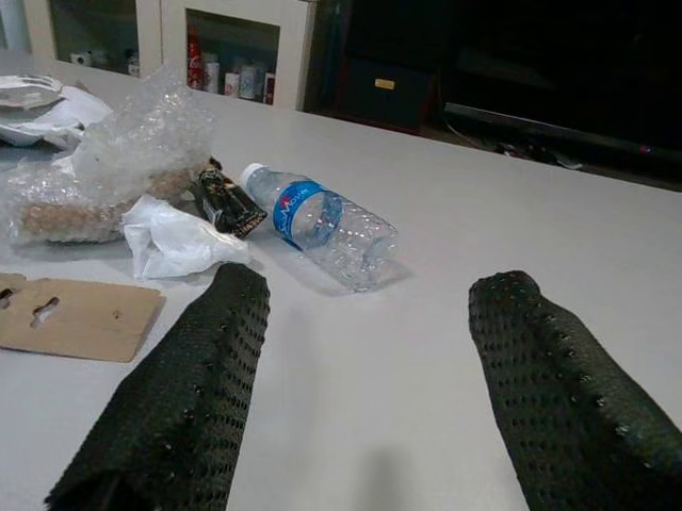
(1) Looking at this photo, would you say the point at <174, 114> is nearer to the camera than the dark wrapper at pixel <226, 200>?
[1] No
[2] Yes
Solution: [2]
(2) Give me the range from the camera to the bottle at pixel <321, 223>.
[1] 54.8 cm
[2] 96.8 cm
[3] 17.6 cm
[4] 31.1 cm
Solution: [4]
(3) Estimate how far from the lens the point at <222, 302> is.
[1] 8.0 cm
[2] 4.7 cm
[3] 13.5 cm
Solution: [1]
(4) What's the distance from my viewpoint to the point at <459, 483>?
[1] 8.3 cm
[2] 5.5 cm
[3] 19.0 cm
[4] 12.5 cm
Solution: [3]
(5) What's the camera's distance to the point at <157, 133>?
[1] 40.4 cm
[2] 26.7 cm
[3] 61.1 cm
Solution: [2]
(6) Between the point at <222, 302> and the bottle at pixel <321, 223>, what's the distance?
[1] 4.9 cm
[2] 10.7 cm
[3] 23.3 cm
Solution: [3]
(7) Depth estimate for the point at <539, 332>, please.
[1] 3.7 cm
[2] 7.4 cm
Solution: [2]
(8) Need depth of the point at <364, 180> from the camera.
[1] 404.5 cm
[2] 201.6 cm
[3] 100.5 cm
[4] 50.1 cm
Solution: [4]
